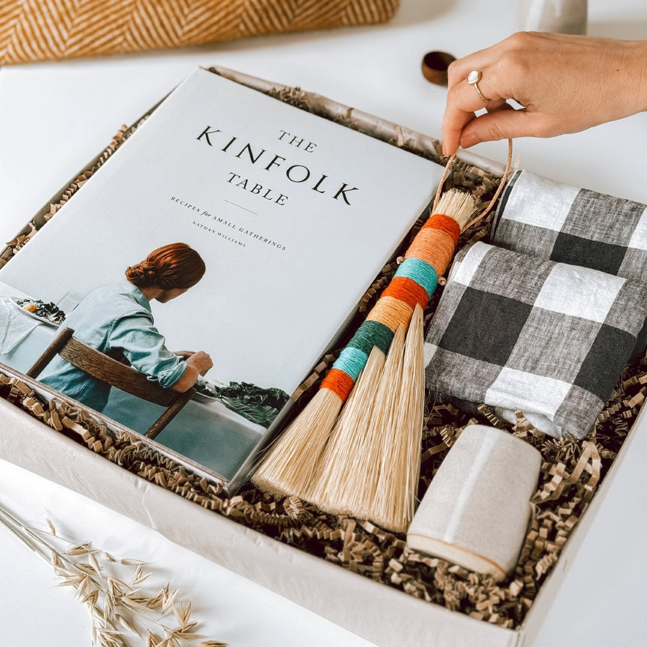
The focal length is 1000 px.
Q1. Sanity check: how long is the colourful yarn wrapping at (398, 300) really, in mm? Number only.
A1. 152

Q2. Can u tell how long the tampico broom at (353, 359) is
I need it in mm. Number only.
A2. 251

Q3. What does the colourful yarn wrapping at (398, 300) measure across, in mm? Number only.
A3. 25

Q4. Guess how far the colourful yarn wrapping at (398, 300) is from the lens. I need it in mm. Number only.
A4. 718

